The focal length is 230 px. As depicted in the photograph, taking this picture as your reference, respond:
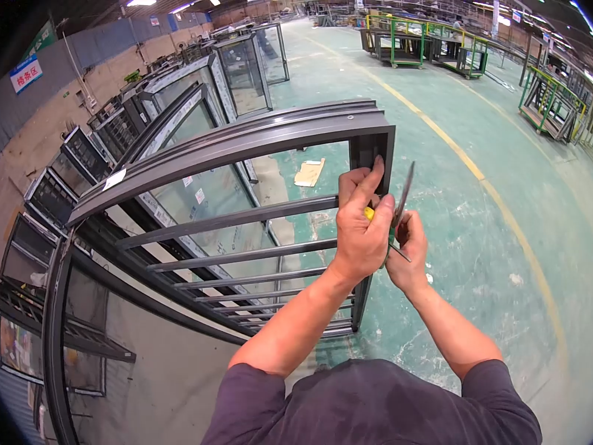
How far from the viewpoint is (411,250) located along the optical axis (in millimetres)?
324

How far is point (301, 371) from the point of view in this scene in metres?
1.190

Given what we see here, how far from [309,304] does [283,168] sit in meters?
2.092

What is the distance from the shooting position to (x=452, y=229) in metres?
1.528

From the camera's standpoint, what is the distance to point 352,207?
275mm

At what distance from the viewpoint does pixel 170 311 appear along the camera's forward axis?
658 millimetres

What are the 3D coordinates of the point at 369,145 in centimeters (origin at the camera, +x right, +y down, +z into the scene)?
(9.6, -10.3, 28.0)

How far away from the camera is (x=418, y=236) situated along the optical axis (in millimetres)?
325

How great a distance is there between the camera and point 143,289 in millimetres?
558

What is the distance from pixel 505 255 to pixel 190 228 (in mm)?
2134

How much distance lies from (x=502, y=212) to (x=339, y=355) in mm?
1935

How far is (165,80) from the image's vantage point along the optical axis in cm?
108.3

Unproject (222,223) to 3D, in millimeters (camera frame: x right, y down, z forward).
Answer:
(-134, 1, 397)

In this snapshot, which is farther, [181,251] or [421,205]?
[421,205]

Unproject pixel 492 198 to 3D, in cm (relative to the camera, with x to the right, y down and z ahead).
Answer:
(188.3, -26.0, 159.0)

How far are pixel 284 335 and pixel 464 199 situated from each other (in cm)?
212.5

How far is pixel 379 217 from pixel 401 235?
0.140 m

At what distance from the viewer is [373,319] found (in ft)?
4.379

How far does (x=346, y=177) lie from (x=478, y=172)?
2346 millimetres
